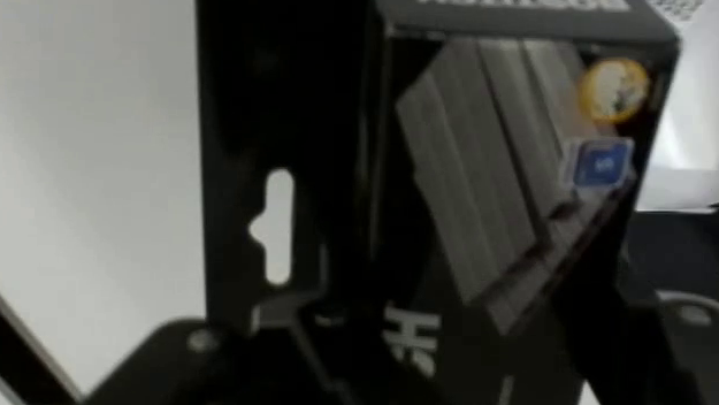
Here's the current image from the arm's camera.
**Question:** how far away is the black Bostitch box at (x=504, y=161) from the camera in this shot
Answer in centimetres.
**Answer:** 12.9 cm

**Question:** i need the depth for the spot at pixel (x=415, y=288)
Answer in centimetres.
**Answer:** 14.1 cm

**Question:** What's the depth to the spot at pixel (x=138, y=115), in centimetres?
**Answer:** 36.3 cm

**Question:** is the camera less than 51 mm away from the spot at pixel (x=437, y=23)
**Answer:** No

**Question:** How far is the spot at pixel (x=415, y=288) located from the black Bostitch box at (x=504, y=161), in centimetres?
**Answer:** 2.7 cm

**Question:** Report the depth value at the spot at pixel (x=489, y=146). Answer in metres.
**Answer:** 0.128 m

